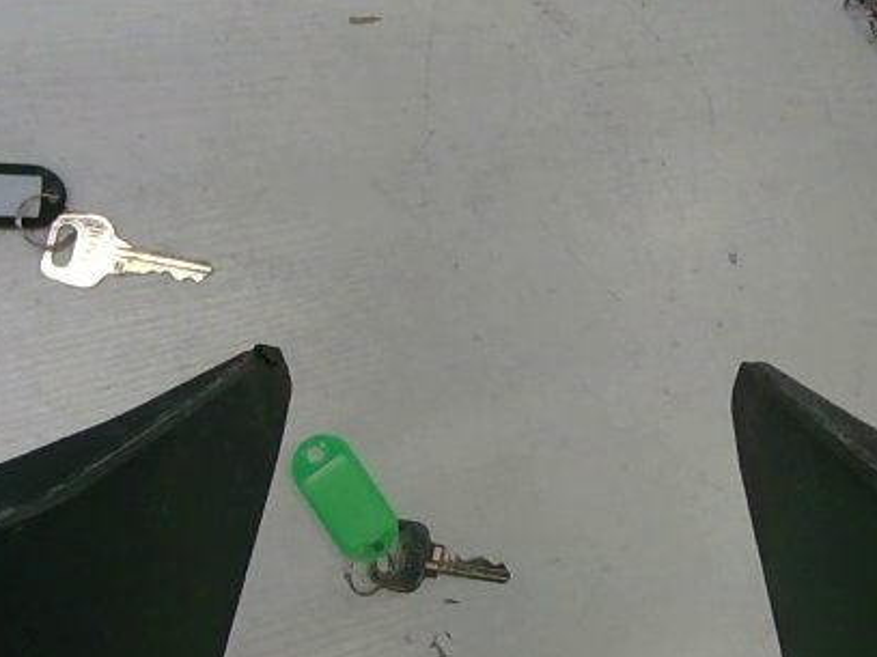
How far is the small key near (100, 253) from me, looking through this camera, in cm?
28.4 centimeters
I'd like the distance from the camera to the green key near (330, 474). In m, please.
0.293 meters
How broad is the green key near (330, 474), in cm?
2.1 centimeters
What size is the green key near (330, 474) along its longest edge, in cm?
4.8 centimeters
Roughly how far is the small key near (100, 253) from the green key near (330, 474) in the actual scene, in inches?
4.3 inches
